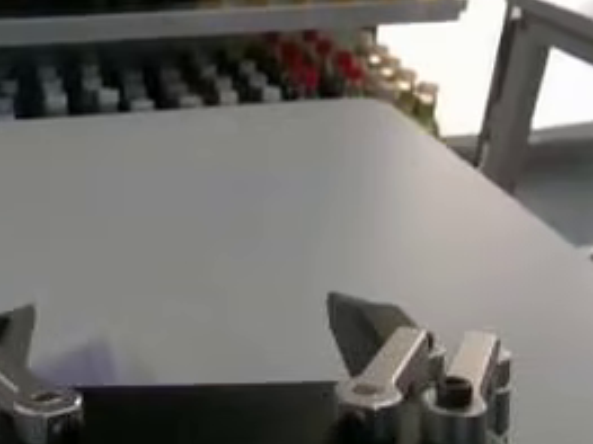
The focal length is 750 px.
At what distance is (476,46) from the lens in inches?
79.04

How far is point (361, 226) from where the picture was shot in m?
0.49

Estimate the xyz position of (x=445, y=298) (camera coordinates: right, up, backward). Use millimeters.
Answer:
(78, -41, -433)

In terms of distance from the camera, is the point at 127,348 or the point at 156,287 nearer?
the point at 127,348

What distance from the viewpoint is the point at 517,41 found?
45.19 inches

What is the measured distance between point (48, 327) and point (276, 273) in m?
0.13

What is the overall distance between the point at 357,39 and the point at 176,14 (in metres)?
0.50

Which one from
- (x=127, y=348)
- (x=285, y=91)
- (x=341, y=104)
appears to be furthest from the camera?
(x=285, y=91)

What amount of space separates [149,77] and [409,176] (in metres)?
0.85

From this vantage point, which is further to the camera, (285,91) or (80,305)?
(285,91)

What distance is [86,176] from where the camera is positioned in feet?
1.64

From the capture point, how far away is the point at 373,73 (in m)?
1.34

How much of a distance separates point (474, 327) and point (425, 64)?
164.4 cm

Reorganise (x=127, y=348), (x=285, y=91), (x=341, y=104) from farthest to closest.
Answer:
1. (x=285, y=91)
2. (x=341, y=104)
3. (x=127, y=348)

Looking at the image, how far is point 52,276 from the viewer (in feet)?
1.32

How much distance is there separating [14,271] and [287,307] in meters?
0.15

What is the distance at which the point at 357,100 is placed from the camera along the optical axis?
0.67 metres

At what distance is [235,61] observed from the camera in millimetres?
1354

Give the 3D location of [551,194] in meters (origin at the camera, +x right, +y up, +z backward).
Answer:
(0.717, 0.085, -2.308)

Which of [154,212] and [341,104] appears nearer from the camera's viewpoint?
[154,212]

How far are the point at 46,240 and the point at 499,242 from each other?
0.28 metres

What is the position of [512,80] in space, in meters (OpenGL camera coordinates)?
(0.316, 0.214, -1.172)

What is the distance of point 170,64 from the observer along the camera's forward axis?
52.37 inches
